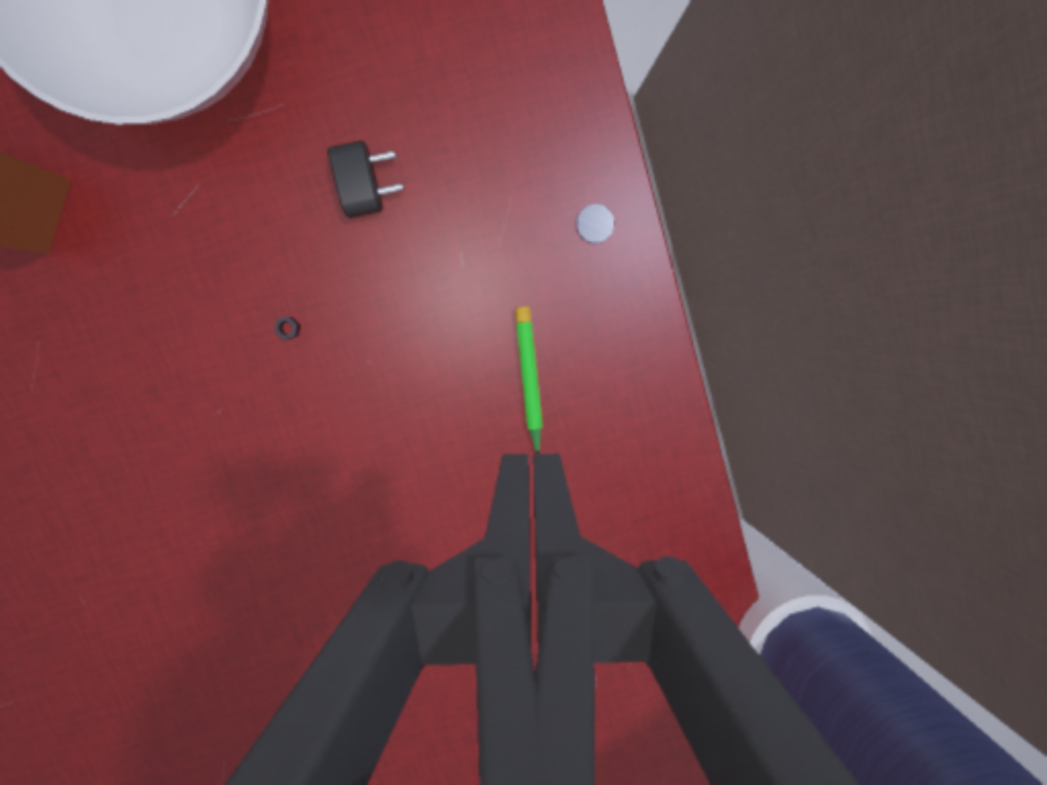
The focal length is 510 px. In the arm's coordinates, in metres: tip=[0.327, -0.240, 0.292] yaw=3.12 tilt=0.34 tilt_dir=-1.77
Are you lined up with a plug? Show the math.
Plug: at (358, 178)
Going straight down, the gripper lands at: (509, 379)
Error right in the image ≈ -0.085 m
Error up in the image ≈ 0.122 m
Image right, in the arm's axes = (cos(yaw), sin(yaw)) = (cos(3.12), sin(3.12)) = (-1.000, 0.022)
Image up, in the arm's axes = (-sin(yaw), cos(yaw)) = (-0.022, -1.000)
Move = error right × image right + error up × image up = -0.085 × (-1.000, 0.022) + 0.122 × (-0.022, -1.000) = (0.082, -0.124) m
New position = tip + move = (0.327, -0.240) + (0.082, -0.124) = (0.409, -0.364) m
Distance to move = √(0.082² + (-0.124)²) = 0.149 m
Lined up (within 0.02 m)? 0.149 ≥ 0.02, so no
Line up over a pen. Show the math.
Pen: at (528, 373)
Going straight down, the gripper lands at: (509, 379)
Error right in the image ≈ 0.013 m
Error up in the image ≈ 0.005 m
Image right, in the arm's axes = (cos(yaw), sin(yaw)) = (cos(3.12), sin(3.12)) = (-1.000, 0.022)
Image up, in the arm's axes = (-sin(yaw), cos(yaw)) = (-0.022, -1.000)
Move = error right × image right + error up × image up = 0.013 × (-1.000, 0.022) + 0.005 × (-0.022, -1.000) = (-0.013, -0.005) m
New position = tip + move = (0.327, -0.240) + (-0.013, -0.005) = (0.314, -0.245) m
Distance to move = √((-0.013)² + (-0.005)²) = 0.014 m
Lined up already (within 0.02 m)? 0.014 < 0.02, so yes
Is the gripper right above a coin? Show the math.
Coin: at (596, 223)
Going straight down, the gripper lands at: (509, 379)
Error right in the image ≈ 0.058 m
Error up in the image ≈ 0.097 m
Image right, in the arm's axes = (cos(yaw), sin(yaw)) = (cos(3.12), sin(3.12)) = (-1.000, 0.022)
Image up, in the arm's axes = (-sin(yaw), cos(yaw)) = (-0.022, -1.000)
Move = error right × image right + error up × image up = 0.058 × (-1.000, 0.022) + 0.097 × (-0.022, -1.000) = (-0.060, -0.096) m
New position = tip + move = (0.327, -0.240) + (-0.060, -0.096) = (0.267, -0.336) m
Distance to move = √((-0.060)² + (-0.096)²) = 0.113 m
Lined up (within 0.02 m)? 0.113 ≥ 0.02, so no
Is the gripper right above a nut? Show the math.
Nut: at (281, 328)
Going straight down, the gripper lands at: (509, 379)
Error right in the image ≈ -0.142 m
Error up in the image ≈ 0.037 m
Image right, in the arm's axes = (cos(yaw), sin(yaw)) = (cos(3.12), sin(3.12)) = (-1.000, 0.022)
Image up, in the arm's axes = (-sin(yaw), cos(yaw)) = (-0.022, -1.000)
Move = error right × image right + error up × image up = -0.142 × (-1.000, 0.022) + 0.037 × (-0.022, -1.000) = (0.141, -0.040) m
New position = tip + move = (0.327, -0.240) + (0.141, -0.040) = (0.468, -0.280) m
Distance to move = √(0.141² + (-0.040)²) = 0.147 m
Lined up (within 0.02 m)? 0.147 ≥ 0.02, so no
